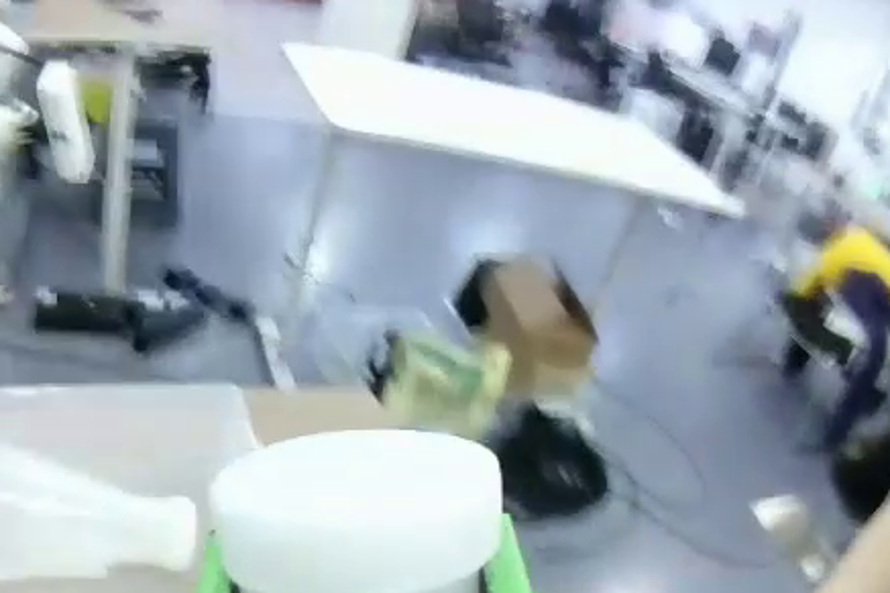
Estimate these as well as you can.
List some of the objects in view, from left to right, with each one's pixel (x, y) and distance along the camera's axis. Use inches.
1. white table: [357, 94]; 60.1 in
2. brown cardboard box: [550, 337]; 74.4 in

